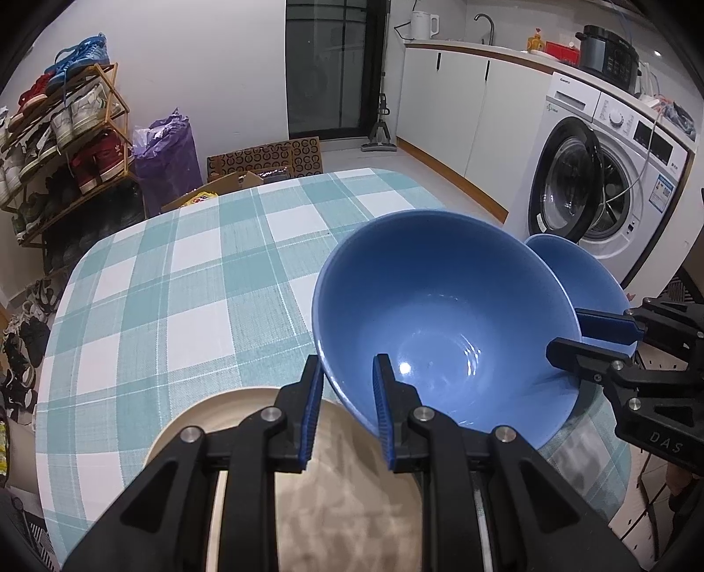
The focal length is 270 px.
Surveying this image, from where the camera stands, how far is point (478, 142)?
3.806 ft

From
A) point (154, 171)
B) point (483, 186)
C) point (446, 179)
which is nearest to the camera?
point (154, 171)

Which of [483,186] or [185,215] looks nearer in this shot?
[185,215]

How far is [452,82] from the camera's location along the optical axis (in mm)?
1110

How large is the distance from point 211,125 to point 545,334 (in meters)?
1.193

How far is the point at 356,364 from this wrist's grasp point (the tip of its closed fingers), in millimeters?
33

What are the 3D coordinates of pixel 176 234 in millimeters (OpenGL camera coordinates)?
(-274, 90, -356)

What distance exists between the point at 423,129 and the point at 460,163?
16.17 inches

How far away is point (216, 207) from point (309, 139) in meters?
0.818

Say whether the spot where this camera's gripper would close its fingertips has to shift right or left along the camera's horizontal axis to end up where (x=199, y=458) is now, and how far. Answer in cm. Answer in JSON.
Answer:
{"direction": "left", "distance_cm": 4.1}

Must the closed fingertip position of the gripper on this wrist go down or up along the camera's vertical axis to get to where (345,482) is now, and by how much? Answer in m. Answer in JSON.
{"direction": "down", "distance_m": 0.098}

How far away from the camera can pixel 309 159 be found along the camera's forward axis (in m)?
1.068

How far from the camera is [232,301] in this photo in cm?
27.6

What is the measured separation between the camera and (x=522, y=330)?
173mm

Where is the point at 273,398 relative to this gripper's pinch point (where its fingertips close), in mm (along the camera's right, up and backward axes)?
(-54, -40, -45)

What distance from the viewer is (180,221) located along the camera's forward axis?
38.0 cm

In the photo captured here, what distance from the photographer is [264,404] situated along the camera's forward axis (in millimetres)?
177

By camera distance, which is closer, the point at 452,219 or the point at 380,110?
the point at 452,219

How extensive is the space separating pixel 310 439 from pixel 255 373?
164mm

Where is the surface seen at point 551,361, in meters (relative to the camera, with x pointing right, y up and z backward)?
(0.122, -0.042, -0.126)

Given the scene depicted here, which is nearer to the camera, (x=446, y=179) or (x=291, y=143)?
(x=291, y=143)

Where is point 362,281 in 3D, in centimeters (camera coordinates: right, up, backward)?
(0.8, 0.7, -18.1)

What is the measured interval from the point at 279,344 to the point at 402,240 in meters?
0.146

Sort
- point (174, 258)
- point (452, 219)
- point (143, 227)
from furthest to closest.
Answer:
point (143, 227)
point (174, 258)
point (452, 219)

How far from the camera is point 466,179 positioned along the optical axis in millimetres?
1359

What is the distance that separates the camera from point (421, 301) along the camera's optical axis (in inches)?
8.34

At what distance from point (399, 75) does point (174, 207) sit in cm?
173.5
